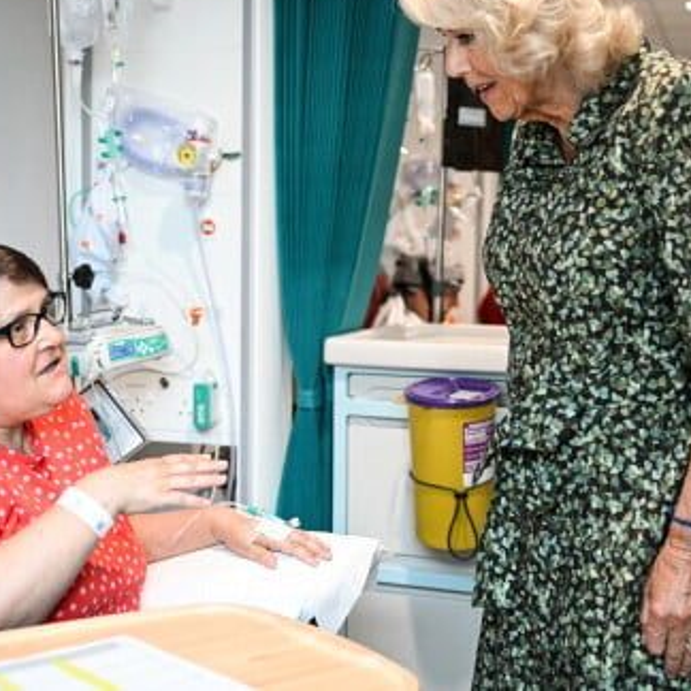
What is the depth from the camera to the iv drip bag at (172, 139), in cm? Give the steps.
Edge pixels: (110, 119), (221, 161)
True size parallel to the image plane ≈ 30.1 cm
Size in pixels = √((221 - 110)² + (161 - 119)²) = 119 px
Focal length ≈ 970 px
Distance from the camera = focal length · true size / size in pixels = 970 · 30.1 / 119 = 245.4 cm
